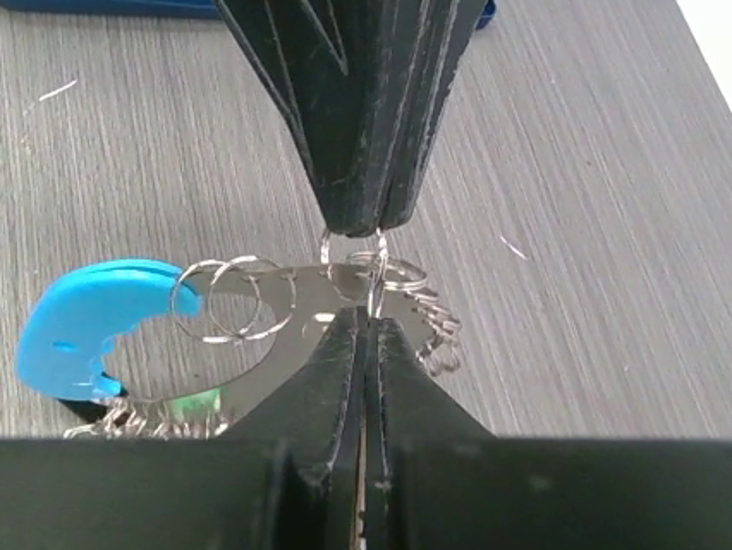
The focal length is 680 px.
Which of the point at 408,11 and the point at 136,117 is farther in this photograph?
the point at 136,117

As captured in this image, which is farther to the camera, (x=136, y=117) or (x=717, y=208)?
(x=717, y=208)

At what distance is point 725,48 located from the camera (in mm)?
670

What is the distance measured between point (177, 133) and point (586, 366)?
29.3cm

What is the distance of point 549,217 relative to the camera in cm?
47.8

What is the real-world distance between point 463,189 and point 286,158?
125 mm

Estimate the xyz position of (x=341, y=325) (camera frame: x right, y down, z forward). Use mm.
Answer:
(-5, 10, 135)

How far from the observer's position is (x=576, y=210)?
0.493 meters

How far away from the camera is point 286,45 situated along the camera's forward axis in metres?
0.147

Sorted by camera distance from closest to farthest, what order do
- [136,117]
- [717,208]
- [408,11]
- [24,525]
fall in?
1. [24,525]
2. [408,11]
3. [136,117]
4. [717,208]

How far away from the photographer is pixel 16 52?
1.181ft

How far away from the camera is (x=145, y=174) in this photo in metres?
0.363

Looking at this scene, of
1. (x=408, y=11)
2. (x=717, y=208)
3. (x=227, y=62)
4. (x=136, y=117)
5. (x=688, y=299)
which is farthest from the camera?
(x=717, y=208)

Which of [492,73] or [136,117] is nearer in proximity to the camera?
[136,117]

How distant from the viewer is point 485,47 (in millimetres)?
523

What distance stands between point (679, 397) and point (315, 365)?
1.388 feet

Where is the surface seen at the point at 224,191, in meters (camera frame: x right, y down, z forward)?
(-0.080, -0.047, 0.379)

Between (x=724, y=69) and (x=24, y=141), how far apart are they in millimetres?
637

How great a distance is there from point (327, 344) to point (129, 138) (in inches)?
11.37

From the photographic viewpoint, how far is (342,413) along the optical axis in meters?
0.090

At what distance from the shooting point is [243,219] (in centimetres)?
37.7

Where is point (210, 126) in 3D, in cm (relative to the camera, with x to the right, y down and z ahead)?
(-9.1, -8.7, 39.2)

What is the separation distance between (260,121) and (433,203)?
0.122 meters
